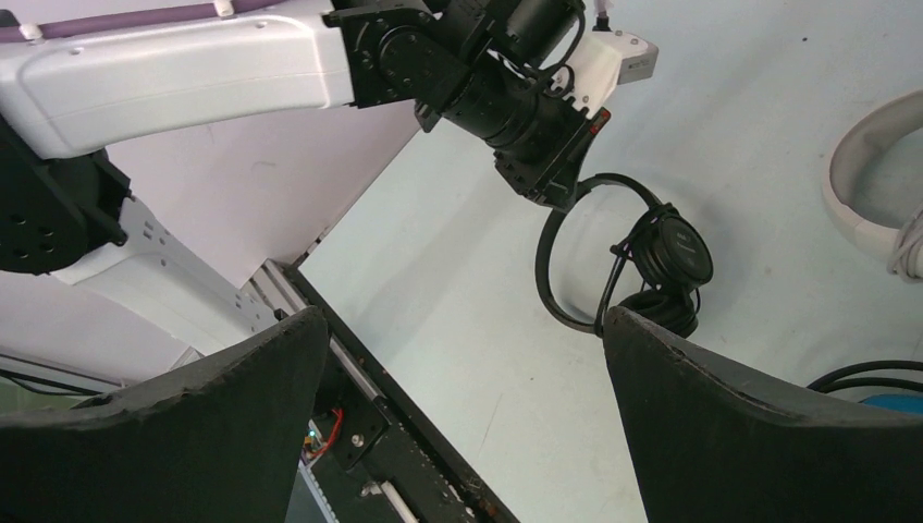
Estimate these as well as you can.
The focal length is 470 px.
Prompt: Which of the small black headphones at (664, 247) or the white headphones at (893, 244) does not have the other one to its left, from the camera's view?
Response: The small black headphones

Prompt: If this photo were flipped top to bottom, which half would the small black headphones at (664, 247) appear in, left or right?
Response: Right

